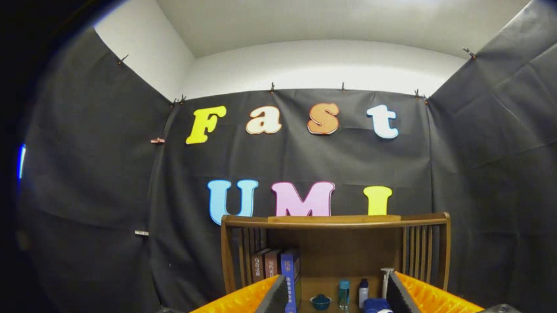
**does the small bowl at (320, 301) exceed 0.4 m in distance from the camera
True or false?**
True

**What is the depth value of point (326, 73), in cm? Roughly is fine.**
Looks like 193 cm.

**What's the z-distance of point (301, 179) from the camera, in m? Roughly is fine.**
1.17 m, roughly.

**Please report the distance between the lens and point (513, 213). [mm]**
It's 426 mm away.

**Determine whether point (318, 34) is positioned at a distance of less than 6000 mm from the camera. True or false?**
True

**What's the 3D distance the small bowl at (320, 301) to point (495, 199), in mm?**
They're about 897 mm apart.

